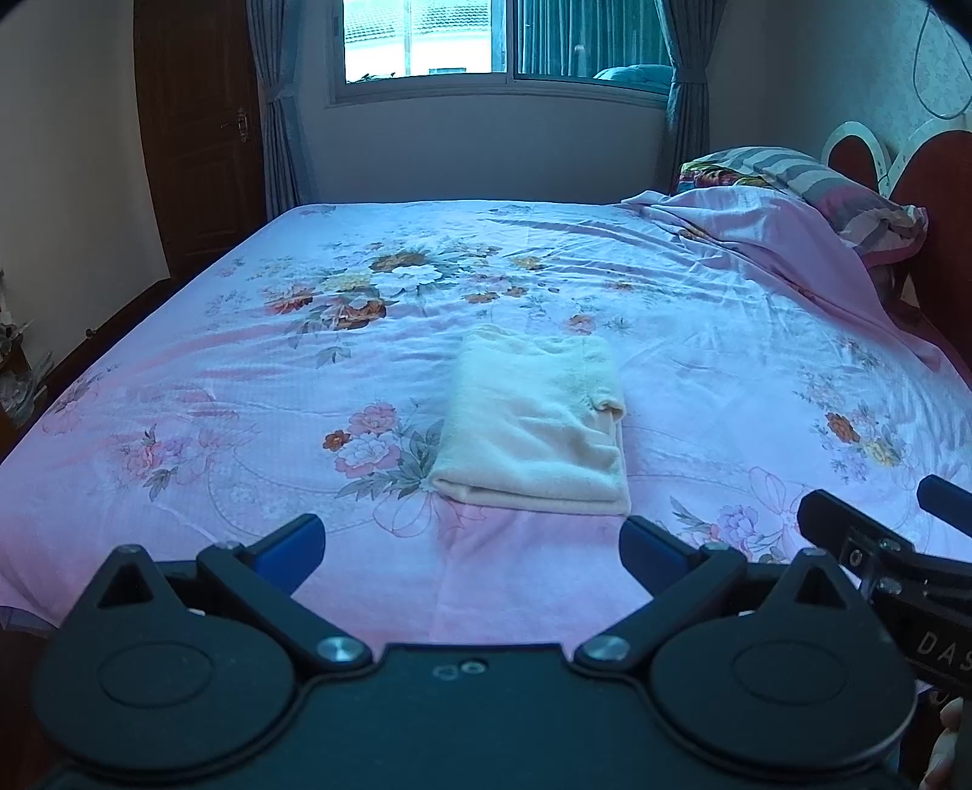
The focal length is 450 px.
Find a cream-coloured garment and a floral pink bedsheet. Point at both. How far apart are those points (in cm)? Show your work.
Cream-coloured garment: at (534, 420), depth ≈ 45.7 cm
Floral pink bedsheet: at (243, 377), depth ≈ 59.1 cm
Difference across the image ≈ 39.7 cm
Depth difference = 59.1 - 45.7 = 13.4 cm
Distance = √(difference across the image² + depth difference²) = √(39.7² + 13.4²) = 41.9 cm
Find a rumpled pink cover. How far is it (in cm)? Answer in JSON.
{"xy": [771, 243], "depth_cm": 81.6}
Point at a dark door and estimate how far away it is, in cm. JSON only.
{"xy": [195, 134], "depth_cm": 178.9}
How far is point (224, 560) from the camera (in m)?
0.083
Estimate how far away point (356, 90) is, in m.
1.734
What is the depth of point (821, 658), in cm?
4.6
